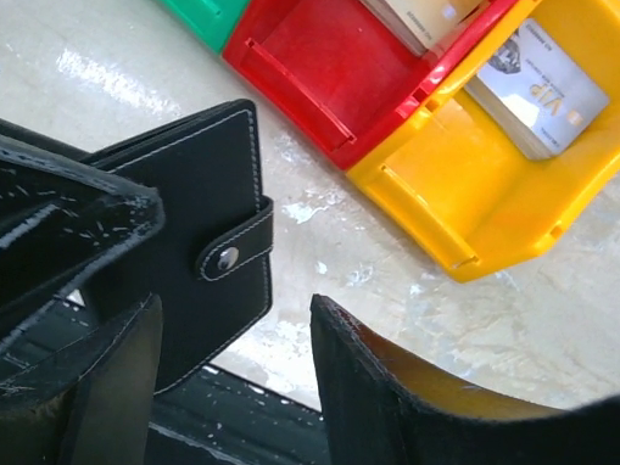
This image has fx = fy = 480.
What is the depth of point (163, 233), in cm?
15.7
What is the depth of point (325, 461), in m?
0.391
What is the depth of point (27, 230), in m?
0.114
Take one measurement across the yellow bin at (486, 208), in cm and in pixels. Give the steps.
Real span ≈ 11.8 cm
Edges: (461, 63), (595, 195)
Span in pixels = √((595 − 461)² + (195 − 63)²) = 188 px
